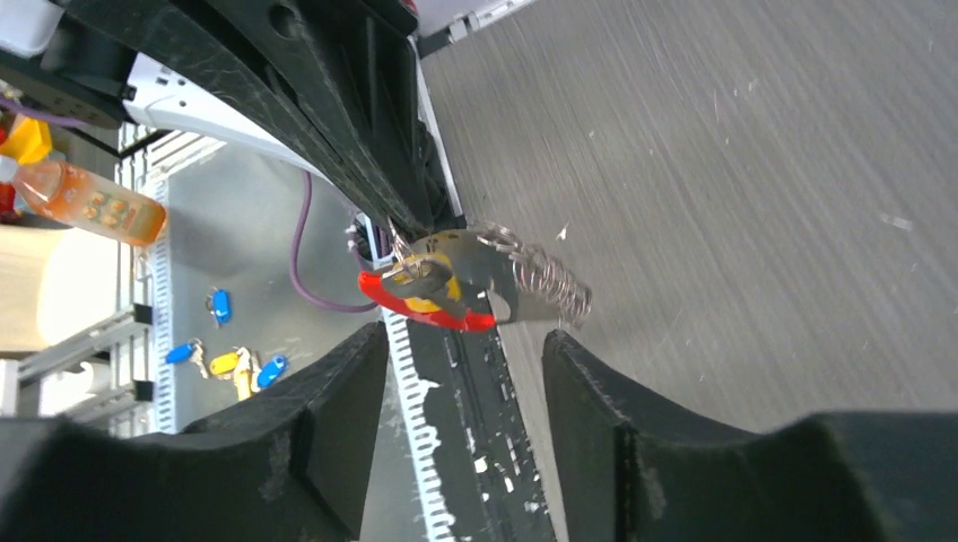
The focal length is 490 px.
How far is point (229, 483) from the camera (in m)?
0.057
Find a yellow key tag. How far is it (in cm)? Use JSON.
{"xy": [224, 361], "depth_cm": 64.2}
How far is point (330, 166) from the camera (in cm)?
16.6
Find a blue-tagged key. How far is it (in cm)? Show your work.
Location: (280, 360)
Endpoints: (257, 385), (285, 357)
Apparent span = √((285 - 257)² + (385 - 357)²) = 40 px
Actual span ≈ 4.9 cm
Depth = focal length × actual span / apparent span = 490 × 4.9 / 40 = 60.0 cm
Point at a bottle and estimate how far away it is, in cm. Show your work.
Location: (68, 194)
Endpoints: (70, 224), (89, 172)
Apparent span = √((89 - 70)² + (224 - 172)²) = 55 px
Actual span ≈ 7.6 cm
Depth = focal length × actual span / apparent span = 490 × 7.6 / 55 = 67.7 cm
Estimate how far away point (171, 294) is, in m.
0.719
